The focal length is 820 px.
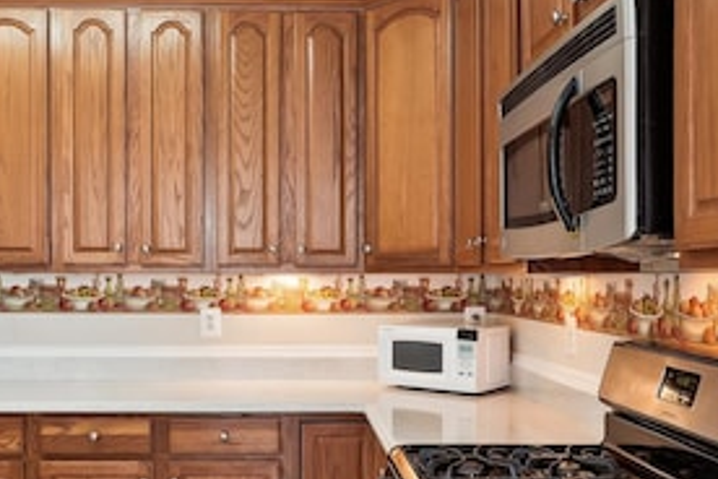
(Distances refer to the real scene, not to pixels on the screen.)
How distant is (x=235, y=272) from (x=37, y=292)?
856mm

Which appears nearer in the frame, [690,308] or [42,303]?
[690,308]

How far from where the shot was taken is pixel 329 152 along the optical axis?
3.09m

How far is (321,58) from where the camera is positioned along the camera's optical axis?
3.12m

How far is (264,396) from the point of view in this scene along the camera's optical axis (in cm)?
285

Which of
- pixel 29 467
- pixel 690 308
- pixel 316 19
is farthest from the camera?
pixel 316 19

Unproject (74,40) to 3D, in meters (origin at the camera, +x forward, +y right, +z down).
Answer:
(3.03, -1.07, -0.74)

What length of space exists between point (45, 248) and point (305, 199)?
985mm

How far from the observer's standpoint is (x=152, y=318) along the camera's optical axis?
3254 mm

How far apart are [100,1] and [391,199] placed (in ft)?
4.30

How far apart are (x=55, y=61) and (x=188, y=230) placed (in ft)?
2.61

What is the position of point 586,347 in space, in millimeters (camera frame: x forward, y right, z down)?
(2437, 665, 323)

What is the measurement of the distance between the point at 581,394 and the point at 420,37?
1.36m

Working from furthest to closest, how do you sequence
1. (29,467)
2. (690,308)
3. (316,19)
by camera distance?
1. (316,19)
2. (29,467)
3. (690,308)

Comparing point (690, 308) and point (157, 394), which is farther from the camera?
point (157, 394)

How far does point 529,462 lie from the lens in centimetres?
182

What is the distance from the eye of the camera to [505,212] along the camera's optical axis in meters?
2.11

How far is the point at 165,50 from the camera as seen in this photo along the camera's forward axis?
10.0 feet

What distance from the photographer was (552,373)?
8.58ft

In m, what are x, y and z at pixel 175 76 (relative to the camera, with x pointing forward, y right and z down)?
(3.05, -0.69, -0.60)

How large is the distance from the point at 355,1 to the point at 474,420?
5.34ft

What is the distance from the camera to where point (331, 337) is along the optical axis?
3308 millimetres

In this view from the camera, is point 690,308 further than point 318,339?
No
